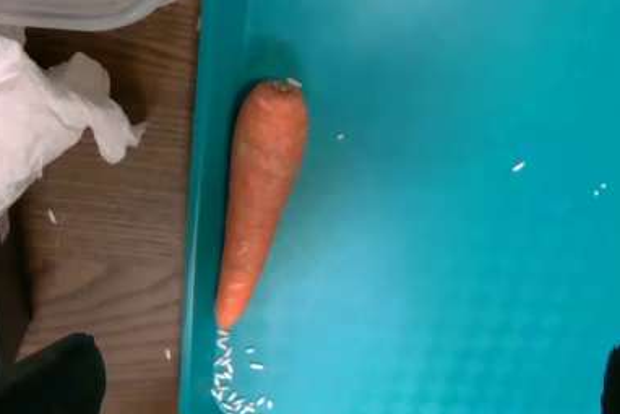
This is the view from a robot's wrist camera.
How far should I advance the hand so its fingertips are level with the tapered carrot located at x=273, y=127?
12.4 centimetres.
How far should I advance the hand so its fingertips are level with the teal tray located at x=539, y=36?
16.4 centimetres.
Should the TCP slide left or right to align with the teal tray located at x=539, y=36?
Right.
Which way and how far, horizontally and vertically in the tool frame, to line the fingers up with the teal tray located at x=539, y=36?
Right 8.1 centimetres, up 2.6 centimetres.
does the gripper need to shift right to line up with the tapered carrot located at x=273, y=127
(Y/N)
N.
